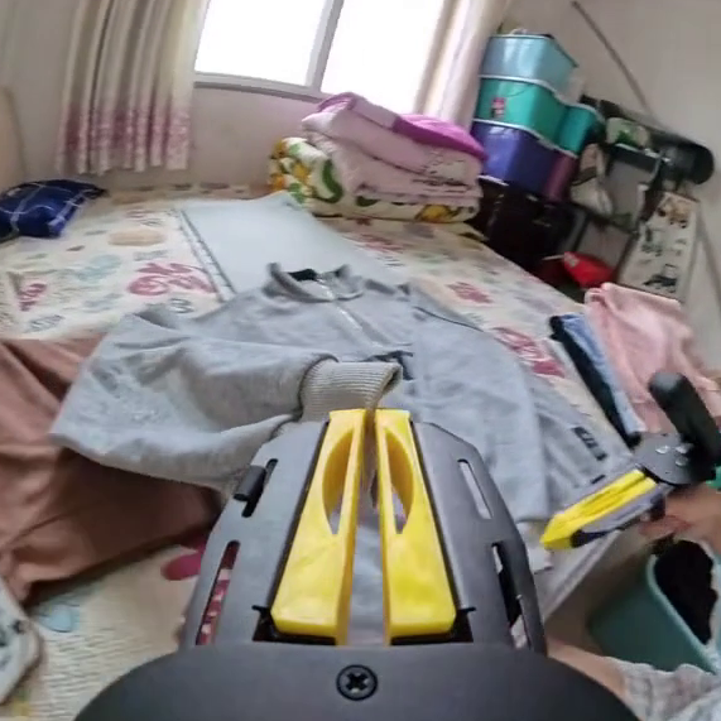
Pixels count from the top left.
what depth is pixel (359, 83) at
Round it. -> 2.3 m.
what depth is pixel (520, 226) at
Round it. -> 2.5 m.
what depth is pixel (486, 178) at
Round it. -> 2.3 m.
what depth is pixel (145, 177) at
Round it. -> 1.8 m.
what depth is pixel (246, 171) at
Round it. -> 2.2 m.
what depth is pixel (244, 102) at
Round it. -> 1.9 m.
